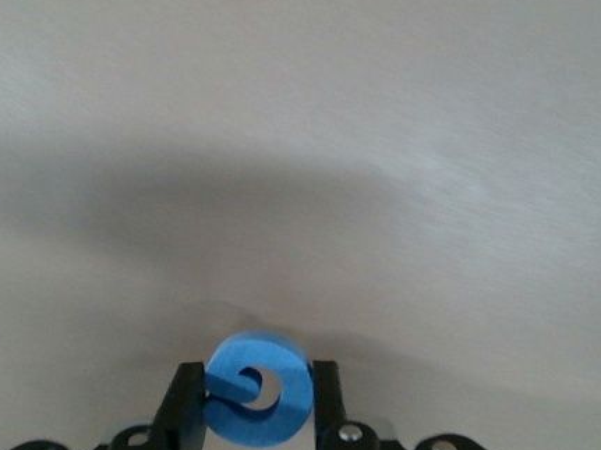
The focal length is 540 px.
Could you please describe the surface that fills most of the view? Plain greyish-beige, with a slight sheen
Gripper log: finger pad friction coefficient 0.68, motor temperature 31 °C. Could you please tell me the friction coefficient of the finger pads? 0.68
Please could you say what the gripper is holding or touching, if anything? The gripper has a blue, curled, character-shaped piece between its black fingers.
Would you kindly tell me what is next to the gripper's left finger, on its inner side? A blue curled piece
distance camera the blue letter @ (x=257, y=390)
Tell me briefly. Maybe 152 mm.
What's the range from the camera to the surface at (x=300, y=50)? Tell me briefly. That's 183 mm.
